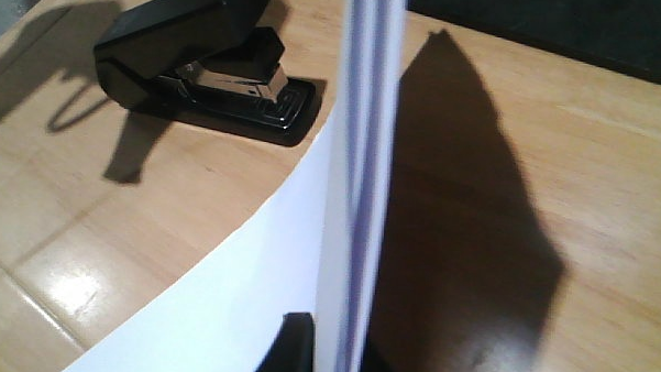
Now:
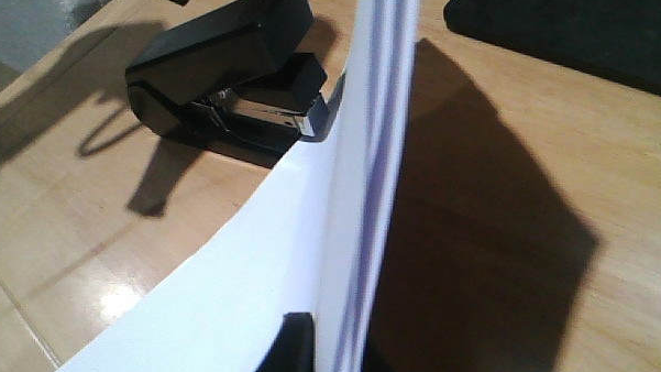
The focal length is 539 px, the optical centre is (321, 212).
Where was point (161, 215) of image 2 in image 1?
[137, 182]
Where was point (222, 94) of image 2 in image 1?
[189, 67]
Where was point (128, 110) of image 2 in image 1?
[94, 86]
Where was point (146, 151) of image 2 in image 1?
[116, 124]
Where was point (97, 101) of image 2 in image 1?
[61, 79]
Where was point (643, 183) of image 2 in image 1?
[555, 131]
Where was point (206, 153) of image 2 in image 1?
[174, 123]
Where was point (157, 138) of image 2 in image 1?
[126, 111]
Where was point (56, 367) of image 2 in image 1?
[54, 321]
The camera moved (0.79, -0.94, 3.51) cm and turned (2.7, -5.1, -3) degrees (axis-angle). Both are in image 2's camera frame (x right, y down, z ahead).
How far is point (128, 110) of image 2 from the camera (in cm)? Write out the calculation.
In image 1: (94, 86)
Lens distortion: small
Without the rotation = (94, 86) rotated by (-2.7, 5.1, 3) degrees = (156, 106)
Disparity in x = 156 - 128 = 28 px
Pixels from centre = 156 - 321 = -165 px
Depth = (focal length × move right - pixels from centre × move ahead) / disparity = (539 × 0.79 - (-165) × 3.51) / 28 = (425.81 - (-579.15)) / 28 = 1004.96 / 28 = 35.9 cm
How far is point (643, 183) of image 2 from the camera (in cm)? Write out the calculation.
In image 1: (555, 131)
Lens distortion: small
Without the rotation = (555, 131) rotated by (-2.7, 5.1, 3) degrees = (616, 168)
Disparity in x = 616 - 643 = -27 px
Pixels from centre = 616 - 321 = 295 px
Depth = (focal length × move right - pixels from centre × move ahead) / disparity = (539 × 0.79 - 295 × 3.51) / (-27) = (425.81 - 1035.45) / (-27) = -609.64 / (-27) = 22.6 cm
